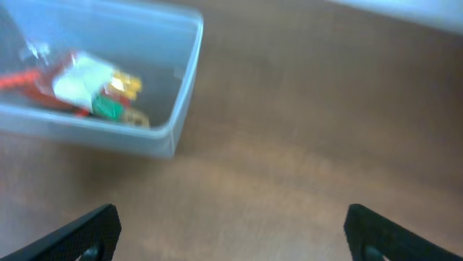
Distance and direction, both horizontal and vertical, from the gripper's aim to the container at (143, 35)?
1: right by 0.134 m / up by 0.054 m
2: left by 0.134 m / up by 0.054 m
3: left by 0.134 m / down by 0.054 m
4: right by 0.134 m / down by 0.054 m
2: left by 0.134 m / up by 0.054 m

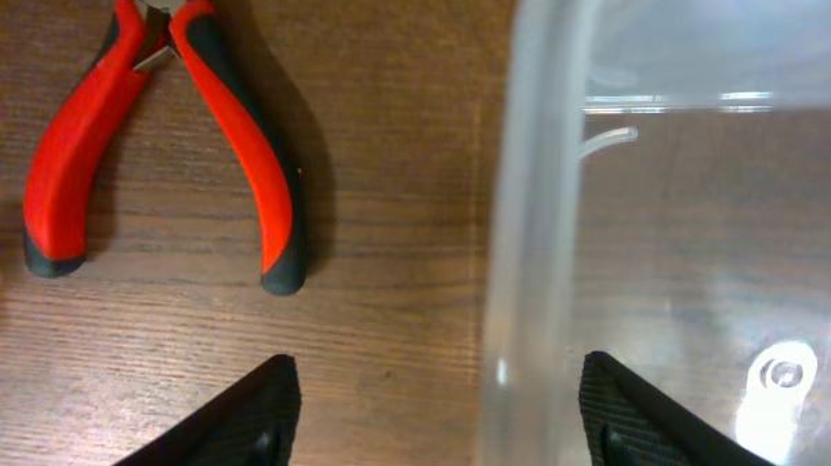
Distance and direction, both horizontal and vertical, from the gripper's aim to the container at (688, 237)?
1: right by 0.075 m / up by 0.008 m
2: left by 0.075 m / up by 0.008 m
1: right by 0.075 m / up by 0.008 m

